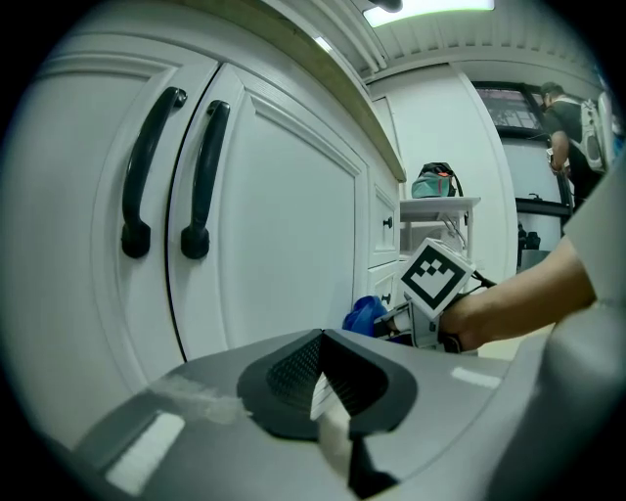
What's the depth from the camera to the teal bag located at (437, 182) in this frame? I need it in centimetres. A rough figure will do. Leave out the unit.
74

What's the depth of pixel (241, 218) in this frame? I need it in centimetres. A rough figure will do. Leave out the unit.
11

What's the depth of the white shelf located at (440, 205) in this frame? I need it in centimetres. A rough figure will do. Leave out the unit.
65

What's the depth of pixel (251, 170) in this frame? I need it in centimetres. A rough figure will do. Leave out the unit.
11

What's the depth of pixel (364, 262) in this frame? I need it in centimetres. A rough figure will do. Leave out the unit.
28

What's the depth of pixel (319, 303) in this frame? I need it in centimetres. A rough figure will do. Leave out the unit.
19

